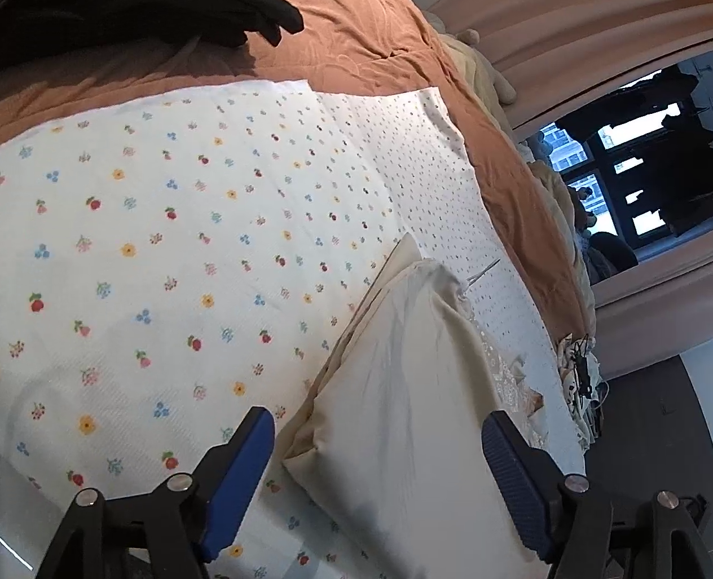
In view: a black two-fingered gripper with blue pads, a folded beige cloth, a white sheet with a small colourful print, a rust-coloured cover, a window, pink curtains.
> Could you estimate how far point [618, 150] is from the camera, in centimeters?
175.7 centimeters.
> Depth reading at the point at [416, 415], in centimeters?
23.2 centimeters.
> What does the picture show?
A black gripper with blue pads reaches over a folded beige cloth lying on a white sheet printed with small flowers and fruit, with a rust-coloured cover, curtains and a window beyond.
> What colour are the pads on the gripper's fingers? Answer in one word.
Blue
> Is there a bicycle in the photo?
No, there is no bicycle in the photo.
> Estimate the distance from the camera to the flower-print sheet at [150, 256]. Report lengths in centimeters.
14.7 centimeters.
